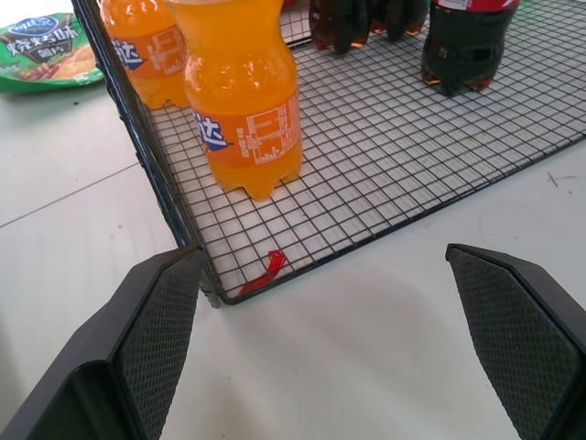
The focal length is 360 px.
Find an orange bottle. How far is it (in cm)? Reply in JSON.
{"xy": [243, 109], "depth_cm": 19.3}
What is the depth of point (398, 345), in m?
0.165
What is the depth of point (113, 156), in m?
0.283
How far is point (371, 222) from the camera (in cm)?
21.7
